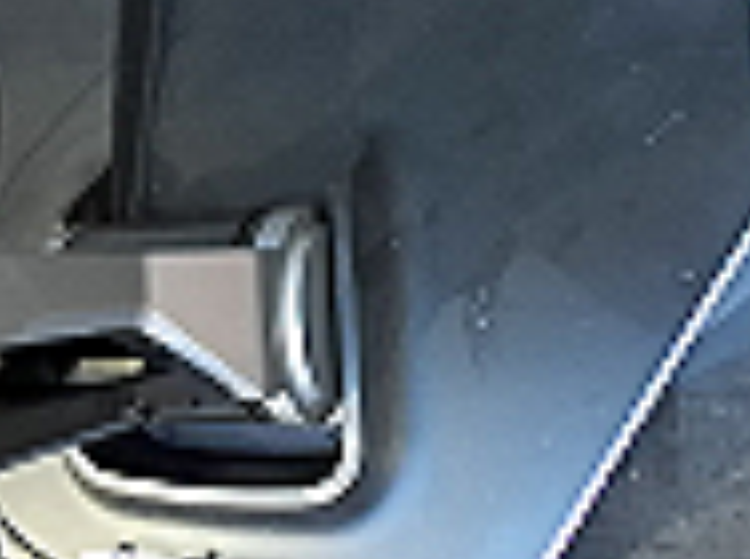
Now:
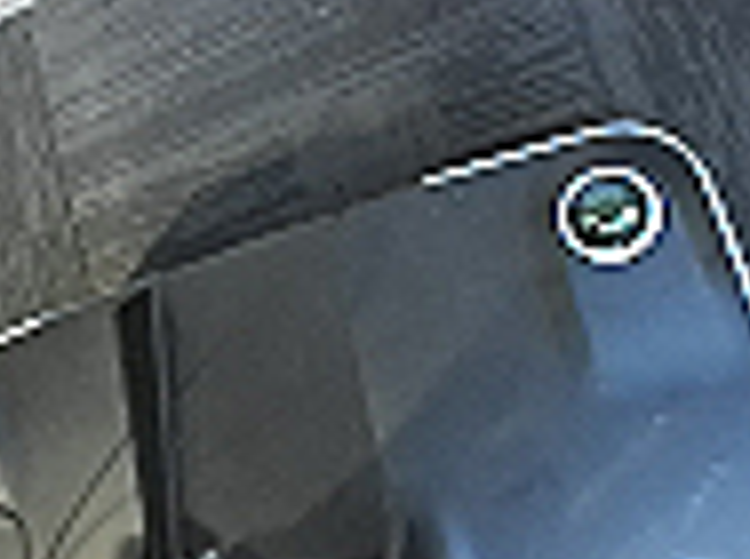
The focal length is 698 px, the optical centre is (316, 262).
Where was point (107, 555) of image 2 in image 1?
[67, 180]
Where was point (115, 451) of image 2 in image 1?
[94, 82]
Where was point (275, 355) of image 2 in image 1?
[271, 12]
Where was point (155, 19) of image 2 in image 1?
out of view
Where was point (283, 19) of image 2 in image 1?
out of view
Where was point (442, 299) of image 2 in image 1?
out of view
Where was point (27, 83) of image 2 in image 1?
out of view
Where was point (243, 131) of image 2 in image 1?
out of view
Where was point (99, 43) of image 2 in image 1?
out of view
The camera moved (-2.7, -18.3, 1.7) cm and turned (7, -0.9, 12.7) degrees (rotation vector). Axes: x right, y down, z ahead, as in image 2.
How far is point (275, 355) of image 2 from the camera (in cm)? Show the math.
Same point in image 1: (271, 12)
Lens distortion: small
Without the rotation = (271, 12) rotated by (-7, 0.9, -12.7) degrees = (241, 118)
Parallax in y = 118 − 355 = -237 px
Pixels from centre = 118 − 262 = -144 px
Depth = (focal length × move down − pixels from centre × move ahead) / parallax = (698 × (-18.3) − (-144) × 1.7) / (-237) = (-12773.4 − (-244.8)) / (-237) = -12528.6 / (-237) = 52.9 cm
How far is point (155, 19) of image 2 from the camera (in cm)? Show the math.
Same point in image 1: out of view, so can't triangulate
Depth by eye ≈ 88.4 cm
